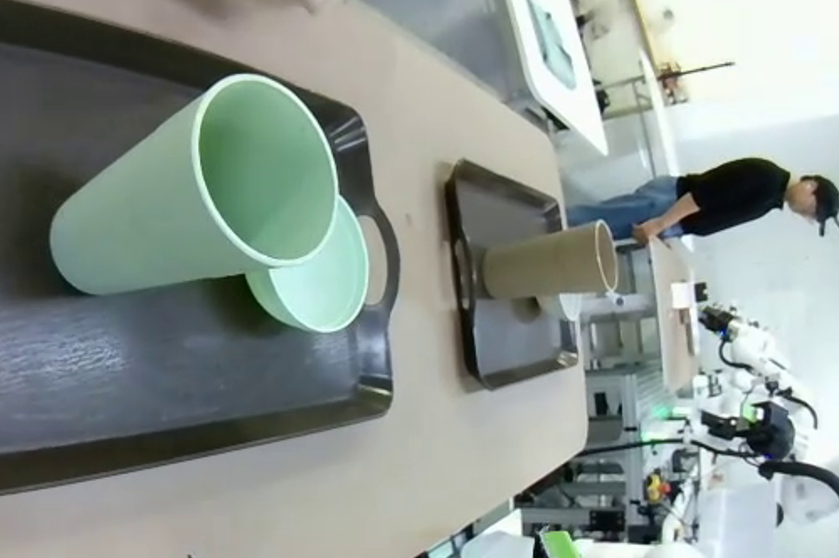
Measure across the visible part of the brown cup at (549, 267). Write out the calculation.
Actual size ≈ 7.4 cm
Edges: (547, 234), (552, 295)
Size in pixels = √((552 - 547)² + (295 - 234)²) = 61 px
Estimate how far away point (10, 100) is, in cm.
31.7
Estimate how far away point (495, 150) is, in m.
0.862
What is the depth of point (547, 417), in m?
0.917
